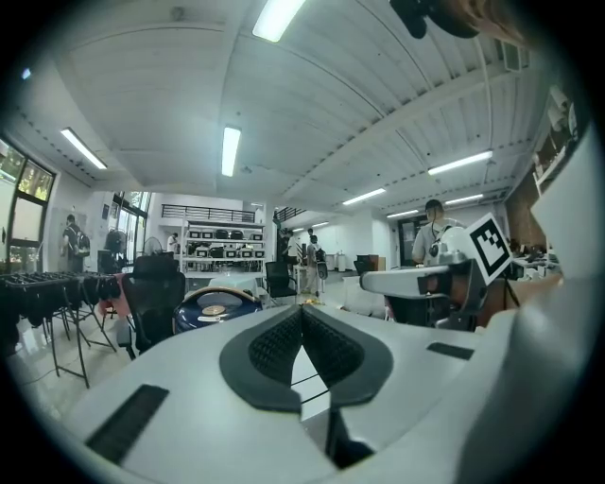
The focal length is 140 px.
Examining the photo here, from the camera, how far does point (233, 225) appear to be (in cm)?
326.2

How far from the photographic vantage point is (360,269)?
293.6 centimetres

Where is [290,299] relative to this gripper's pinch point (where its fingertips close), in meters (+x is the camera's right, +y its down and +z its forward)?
(-0.245, 1.362, 2.996)

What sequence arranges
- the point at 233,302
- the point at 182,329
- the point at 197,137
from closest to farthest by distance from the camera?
1. the point at 182,329
2. the point at 233,302
3. the point at 197,137

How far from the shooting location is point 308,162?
2534 millimetres

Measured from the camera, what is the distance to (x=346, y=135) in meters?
1.818

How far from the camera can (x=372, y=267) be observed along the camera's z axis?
9.043 ft

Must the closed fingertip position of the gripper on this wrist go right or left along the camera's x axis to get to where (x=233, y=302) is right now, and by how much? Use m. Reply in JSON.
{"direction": "left", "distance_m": 0.213}

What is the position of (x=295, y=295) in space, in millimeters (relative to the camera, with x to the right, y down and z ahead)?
(-103, 1060, 2495)

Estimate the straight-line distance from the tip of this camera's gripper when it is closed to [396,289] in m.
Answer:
0.105

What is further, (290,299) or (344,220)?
(344,220)

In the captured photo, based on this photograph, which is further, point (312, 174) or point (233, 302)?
point (312, 174)

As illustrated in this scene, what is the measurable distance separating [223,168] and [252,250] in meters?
1.957

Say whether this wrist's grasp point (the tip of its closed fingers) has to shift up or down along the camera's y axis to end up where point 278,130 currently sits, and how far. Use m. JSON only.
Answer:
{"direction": "up", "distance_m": 1.565}

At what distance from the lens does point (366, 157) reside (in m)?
2.283

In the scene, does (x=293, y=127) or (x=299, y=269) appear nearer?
(x=293, y=127)

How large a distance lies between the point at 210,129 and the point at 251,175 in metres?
1.399

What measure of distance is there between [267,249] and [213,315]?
3.468 metres

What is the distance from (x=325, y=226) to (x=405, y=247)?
373.6 centimetres

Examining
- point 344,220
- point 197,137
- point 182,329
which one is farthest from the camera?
point 344,220

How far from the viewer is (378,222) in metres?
5.046

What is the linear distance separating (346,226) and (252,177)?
395.8 centimetres

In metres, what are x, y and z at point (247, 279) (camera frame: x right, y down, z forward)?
(-0.998, 0.777, 2.496)

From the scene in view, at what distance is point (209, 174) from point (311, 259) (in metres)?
3.084

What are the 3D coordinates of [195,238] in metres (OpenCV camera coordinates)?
(-2.281, 0.025, 2.668)

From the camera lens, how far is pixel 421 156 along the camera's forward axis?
6.555ft

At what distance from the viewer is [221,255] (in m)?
2.977
